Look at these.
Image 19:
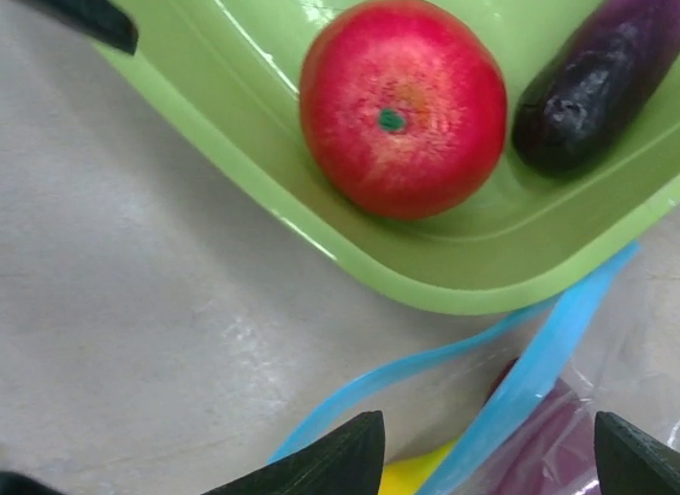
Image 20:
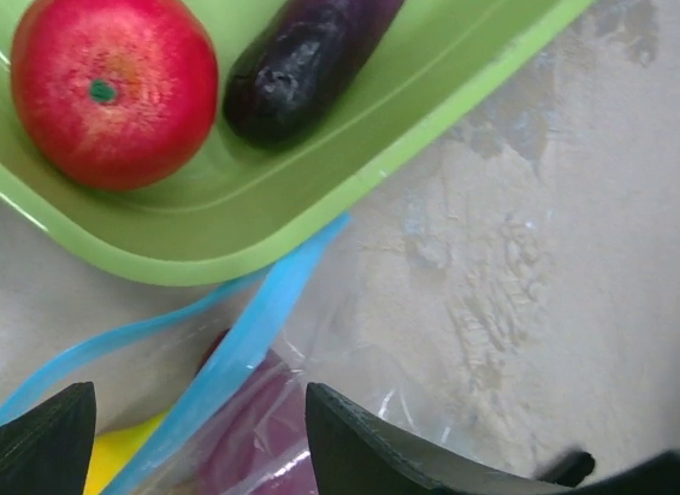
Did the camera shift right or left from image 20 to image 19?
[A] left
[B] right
A
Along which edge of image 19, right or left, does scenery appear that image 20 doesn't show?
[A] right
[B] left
B
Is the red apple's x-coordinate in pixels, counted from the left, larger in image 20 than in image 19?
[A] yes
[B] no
B
